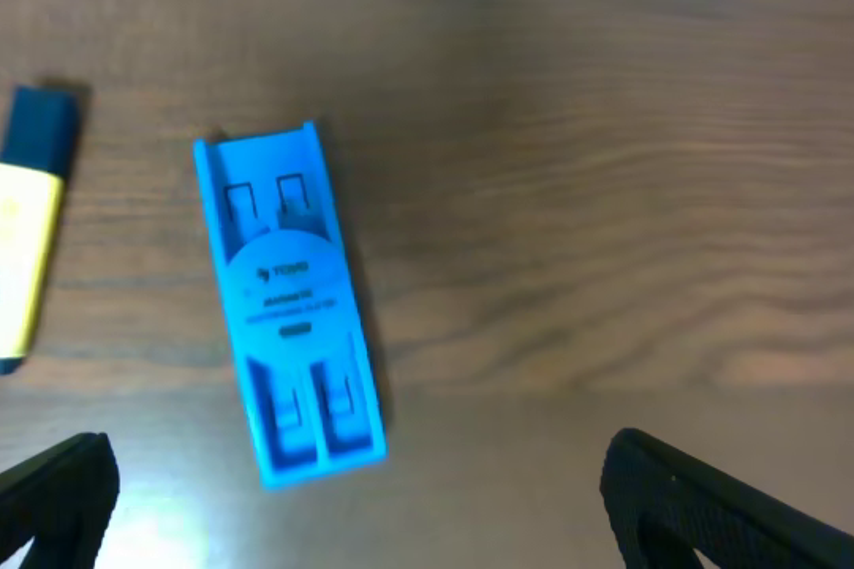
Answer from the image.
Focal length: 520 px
Along the tool axis, the blue block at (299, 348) sits beyond the tool tip by 98 mm.
The left/right displacement of the blue block relative to the tool tip is 22 mm left.
